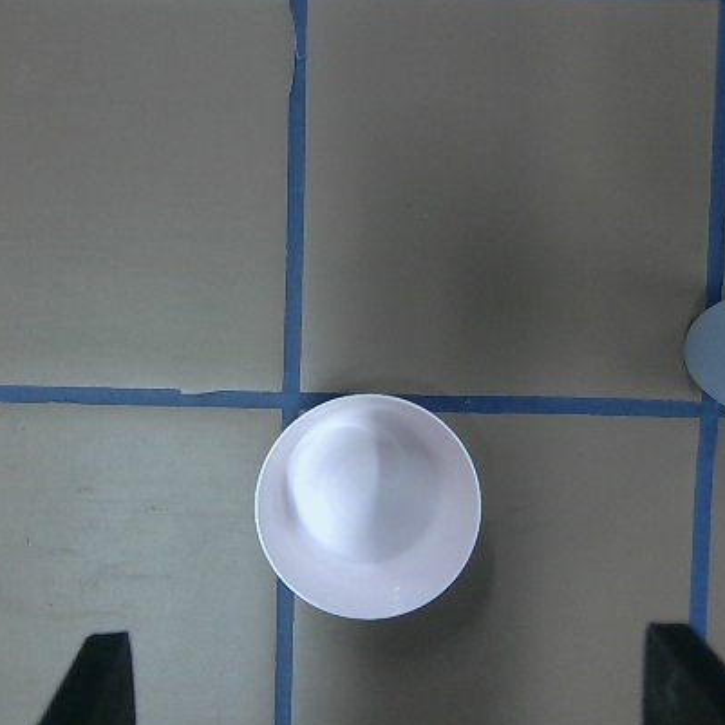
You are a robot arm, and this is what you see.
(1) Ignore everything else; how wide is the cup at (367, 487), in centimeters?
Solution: 11.9 cm
